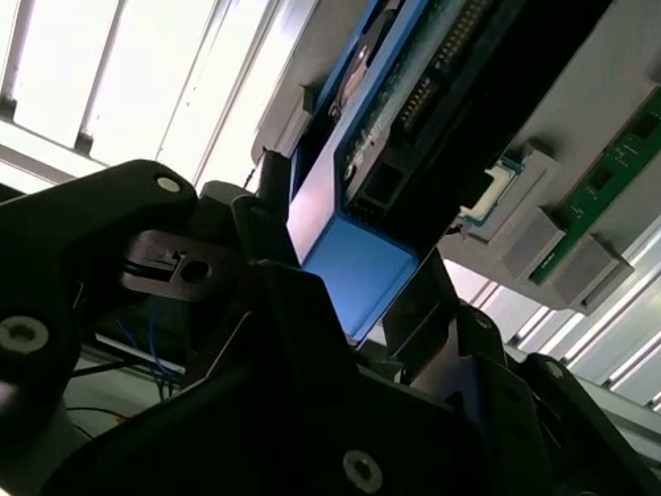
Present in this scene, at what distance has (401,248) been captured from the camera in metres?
0.115

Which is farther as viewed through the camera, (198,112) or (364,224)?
(198,112)

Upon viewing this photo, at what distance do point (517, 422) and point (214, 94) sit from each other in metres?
0.213

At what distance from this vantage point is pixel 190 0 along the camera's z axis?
0.231 m

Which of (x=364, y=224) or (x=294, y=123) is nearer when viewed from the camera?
(x=364, y=224)

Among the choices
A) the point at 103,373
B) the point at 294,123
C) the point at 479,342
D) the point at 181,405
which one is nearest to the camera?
the point at 181,405

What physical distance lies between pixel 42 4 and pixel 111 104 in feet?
0.168

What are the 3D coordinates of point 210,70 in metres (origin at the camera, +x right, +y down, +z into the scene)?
(-0.057, -0.085, 0.247)

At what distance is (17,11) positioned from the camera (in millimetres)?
230

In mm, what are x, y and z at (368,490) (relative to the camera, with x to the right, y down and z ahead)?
(4, 29, 61)

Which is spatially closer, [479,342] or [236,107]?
[479,342]

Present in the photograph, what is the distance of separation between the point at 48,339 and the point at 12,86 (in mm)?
239

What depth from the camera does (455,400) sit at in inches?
3.90

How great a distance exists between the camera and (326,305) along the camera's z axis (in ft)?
0.295

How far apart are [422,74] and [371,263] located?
0.041m

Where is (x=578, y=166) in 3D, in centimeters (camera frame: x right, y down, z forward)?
(12.6, -4.1, 27.1)

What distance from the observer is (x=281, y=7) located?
0.234 metres

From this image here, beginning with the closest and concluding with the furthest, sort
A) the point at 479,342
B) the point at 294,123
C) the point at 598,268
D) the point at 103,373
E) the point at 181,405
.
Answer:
the point at 181,405
the point at 479,342
the point at 294,123
the point at 598,268
the point at 103,373

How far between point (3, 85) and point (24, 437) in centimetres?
24.5

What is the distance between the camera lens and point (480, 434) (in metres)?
0.084

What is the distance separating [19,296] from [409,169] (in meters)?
0.076

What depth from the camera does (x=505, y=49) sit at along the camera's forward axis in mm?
98

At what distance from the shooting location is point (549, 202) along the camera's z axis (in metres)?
0.280
